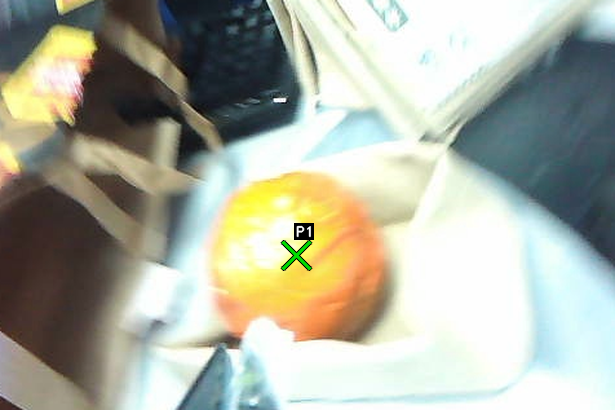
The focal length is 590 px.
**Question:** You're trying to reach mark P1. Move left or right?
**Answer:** right

